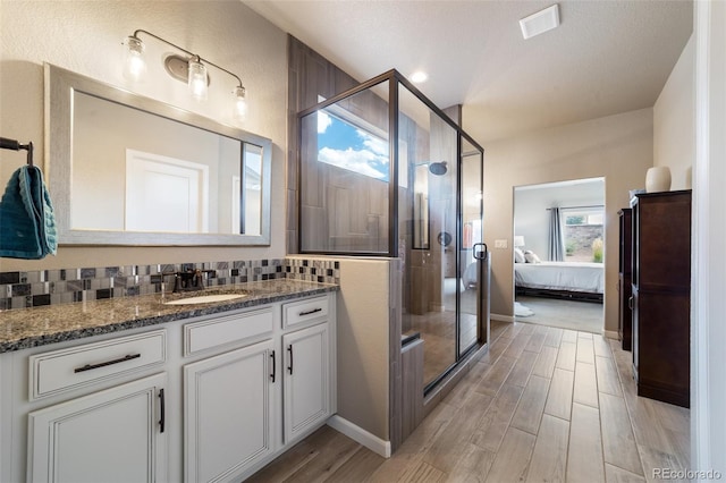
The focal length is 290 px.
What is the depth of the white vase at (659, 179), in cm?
236.3
